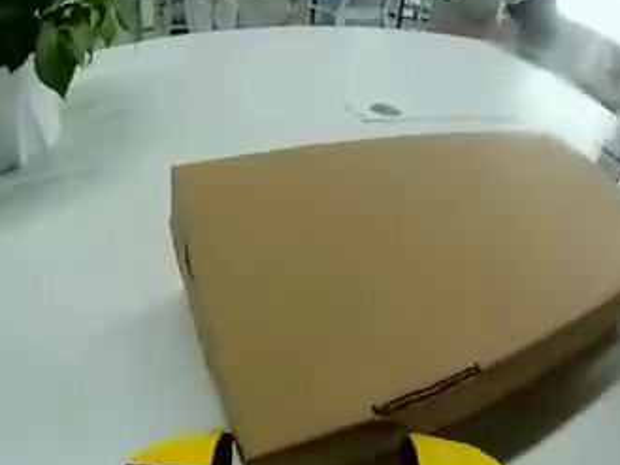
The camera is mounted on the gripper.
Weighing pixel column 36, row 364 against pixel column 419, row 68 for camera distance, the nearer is pixel column 36, row 364.
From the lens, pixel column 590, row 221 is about 191 millimeters away.
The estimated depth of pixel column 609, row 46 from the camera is 3059 millimeters.
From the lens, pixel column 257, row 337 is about 125 millimeters away.
